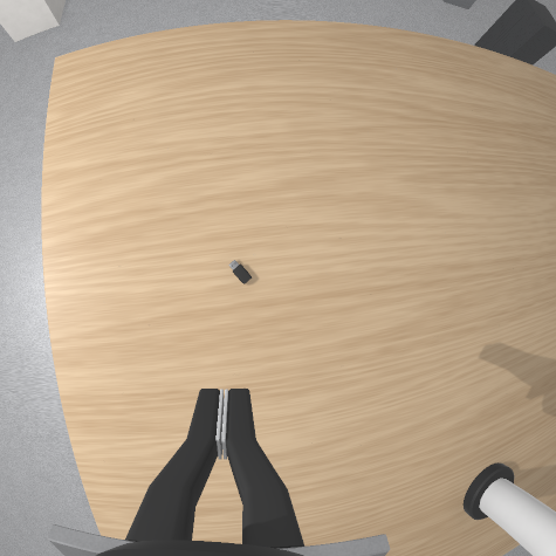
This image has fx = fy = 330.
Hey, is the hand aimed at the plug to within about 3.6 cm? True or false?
True
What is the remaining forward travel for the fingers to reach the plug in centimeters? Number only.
19.3
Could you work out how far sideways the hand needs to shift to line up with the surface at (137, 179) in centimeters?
left: 10.5
